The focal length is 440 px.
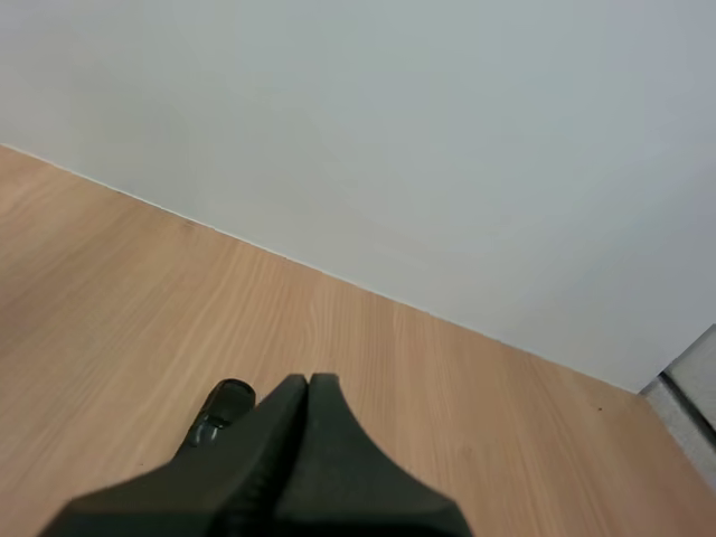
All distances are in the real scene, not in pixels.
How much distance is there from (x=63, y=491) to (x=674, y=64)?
0.48 meters

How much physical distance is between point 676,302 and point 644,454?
0.526 ft

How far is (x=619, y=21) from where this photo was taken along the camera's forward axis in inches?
12.61

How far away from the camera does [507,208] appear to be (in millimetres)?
404

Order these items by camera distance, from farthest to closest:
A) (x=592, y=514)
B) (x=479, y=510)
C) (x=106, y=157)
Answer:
1. (x=106, y=157)
2. (x=592, y=514)
3. (x=479, y=510)

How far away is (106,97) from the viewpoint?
362 mm

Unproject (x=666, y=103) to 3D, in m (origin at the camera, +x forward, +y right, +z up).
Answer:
(0.351, 0.249, 0.139)

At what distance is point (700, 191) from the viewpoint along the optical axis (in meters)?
0.39

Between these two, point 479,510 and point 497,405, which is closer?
point 479,510

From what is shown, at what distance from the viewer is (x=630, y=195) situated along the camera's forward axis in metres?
0.39

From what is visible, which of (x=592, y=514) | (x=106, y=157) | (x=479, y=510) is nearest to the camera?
(x=479, y=510)

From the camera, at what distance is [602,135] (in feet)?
1.20

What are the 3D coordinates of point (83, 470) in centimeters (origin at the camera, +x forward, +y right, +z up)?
(21.1, -13.7, -9.7)

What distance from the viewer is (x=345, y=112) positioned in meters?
0.36

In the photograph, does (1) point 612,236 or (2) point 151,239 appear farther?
(1) point 612,236

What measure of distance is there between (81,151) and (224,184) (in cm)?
13.1

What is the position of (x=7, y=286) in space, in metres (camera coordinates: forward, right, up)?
(0.275, -0.227, -0.009)

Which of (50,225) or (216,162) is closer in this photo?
(50,225)

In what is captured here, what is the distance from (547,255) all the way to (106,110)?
1.397 feet

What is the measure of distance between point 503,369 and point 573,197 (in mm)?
182

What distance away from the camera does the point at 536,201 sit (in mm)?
400

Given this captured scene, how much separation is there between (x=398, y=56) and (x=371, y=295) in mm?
225

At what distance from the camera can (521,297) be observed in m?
0.46
